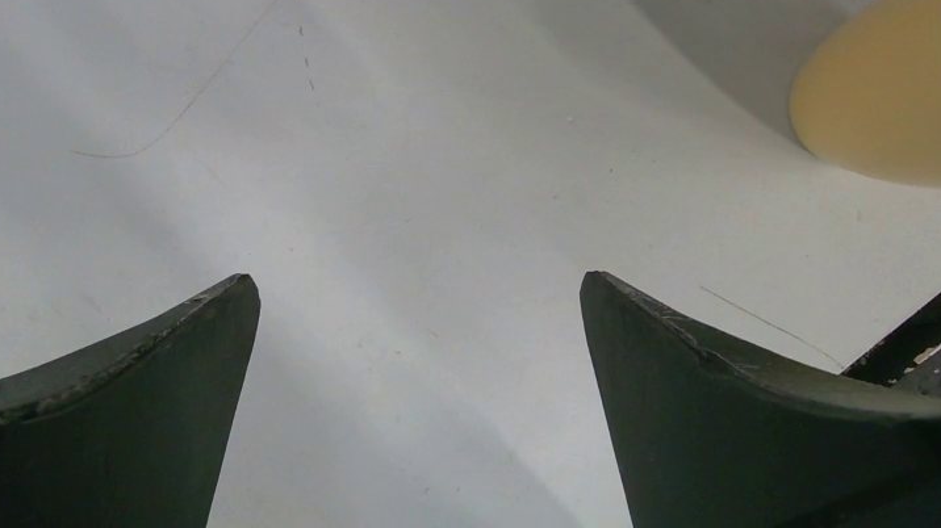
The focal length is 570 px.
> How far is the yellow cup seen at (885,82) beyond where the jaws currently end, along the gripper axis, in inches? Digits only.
2.8
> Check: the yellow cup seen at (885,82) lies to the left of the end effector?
Nope.
